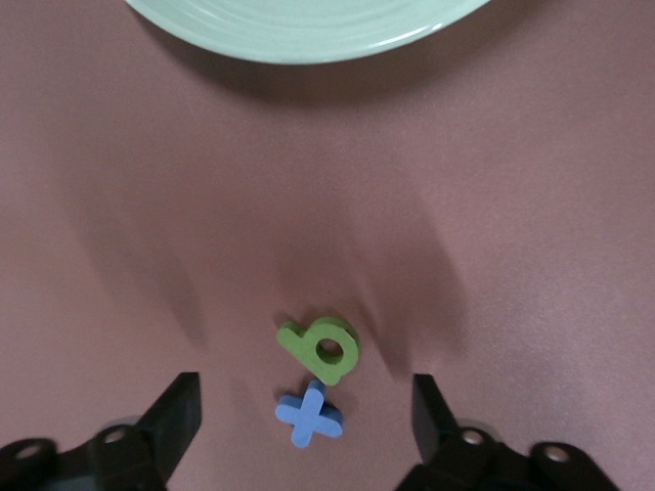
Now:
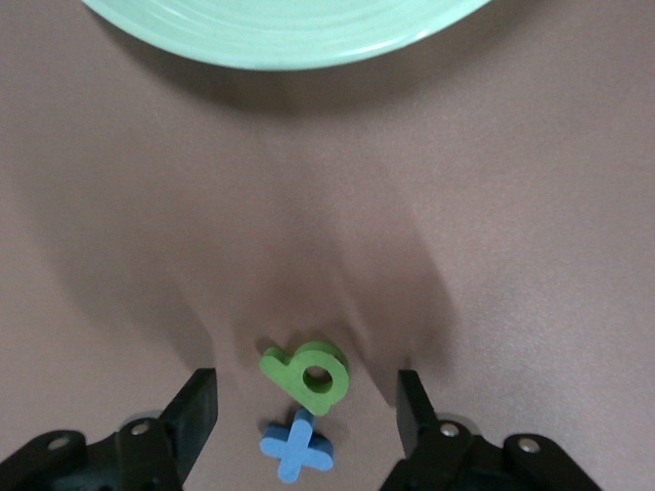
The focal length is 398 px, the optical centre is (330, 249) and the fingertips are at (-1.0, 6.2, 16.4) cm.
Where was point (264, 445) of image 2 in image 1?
[279, 412]
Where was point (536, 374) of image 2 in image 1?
[537, 354]
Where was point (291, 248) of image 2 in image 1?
[307, 229]
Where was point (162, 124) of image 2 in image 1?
[194, 114]
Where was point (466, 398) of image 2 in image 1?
[469, 375]
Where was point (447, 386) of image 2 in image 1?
[451, 362]
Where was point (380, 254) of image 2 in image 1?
[390, 236]
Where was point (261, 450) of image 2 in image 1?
[276, 416]
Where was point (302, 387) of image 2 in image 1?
[315, 358]
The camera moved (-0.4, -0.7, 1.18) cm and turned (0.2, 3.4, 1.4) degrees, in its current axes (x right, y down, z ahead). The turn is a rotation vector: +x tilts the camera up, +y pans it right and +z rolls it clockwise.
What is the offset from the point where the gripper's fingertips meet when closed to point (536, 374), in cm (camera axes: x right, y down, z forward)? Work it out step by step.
In image 1: (537, 354)
Lens distortion: small
With the camera's turn undone = (537, 354) rotated by (-0.2, -3.4, -1.4) degrees = (510, 348)
Parallax in x = 510 - 536 = -26 px
Pixels from centre = 510 - 330 = 180 px
Depth = (focal length × move right - pixels from centre × move ahead) / parallax = (398 × (-0.4) - 180 × 1.18) / (-26) = (-159.2 - 212.4) / (-26) = -371.6 / (-26) = 14.3 cm
Right of the camera = (x - centre x) × depth / focal length = (536 - 330) × 14.3 / 398 = 7.4 cm
Down from the camera = (y - centre y) × depth / focal length = (374 - 249) × 14.3 / 398 = 4.5 cm
From the fingertips = (right, down, depth) - fingertips = (7.4, 4.5, 14.3) - (-1.0, 6.2, 16.4) = (8.4, -1.7, -2.1) cm
Between the fingers? no
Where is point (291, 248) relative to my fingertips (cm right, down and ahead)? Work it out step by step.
In image 1: (307, 229)
Lens distortion: small
With the camera's turn undone = (307, 229) rotated by (-0.2, -3.4, -1.4) degrees = (283, 231)
Parallax in y = 231 - 248 = -17 px
Pixels from centre = 231 - 249 = -18 px
Depth = (focal length × move down - pixels from centre × move ahead) / parallax = (398 × (-0.7) - (-18) × 1.18) / (-17) = (-278.6 - (-21.24)) / (-17) = -257.36 / (-17) = 15.1 cm
Right of the camera = (x - centre x) × depth / focal length = (291 - 330) × 15.1 / 398 = -1.5 cm
Down from the camera = (y - centre y) × depth / focal length = (248 - 249) × 15.1 / 398 = 0.0 cm
From the fingertips = (right, down, depth) - fingertips = (-1.5, 0.0, 15.1) - (-1.0, 6.2, 16.4) = (-0.5, -6.2, -1.3) cm
Between the fingers? no
